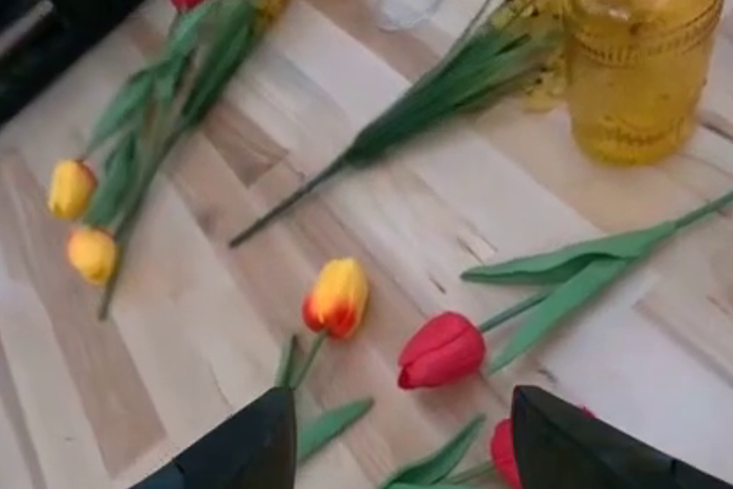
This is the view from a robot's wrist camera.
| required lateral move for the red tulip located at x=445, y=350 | right |
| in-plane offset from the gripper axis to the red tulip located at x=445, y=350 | right 32 mm, down 54 mm |
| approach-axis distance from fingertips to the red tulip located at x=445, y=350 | 148 mm |
